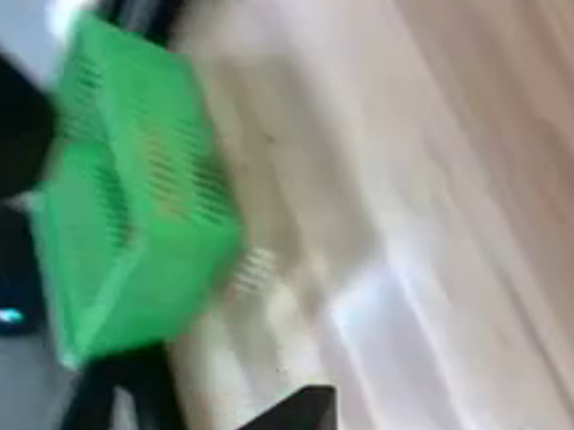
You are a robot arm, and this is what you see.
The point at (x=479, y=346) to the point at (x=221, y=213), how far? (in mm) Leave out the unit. 174
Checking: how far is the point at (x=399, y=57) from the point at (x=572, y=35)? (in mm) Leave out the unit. 85
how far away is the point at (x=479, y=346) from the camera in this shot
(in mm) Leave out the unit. 277
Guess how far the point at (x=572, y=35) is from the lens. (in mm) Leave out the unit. 252
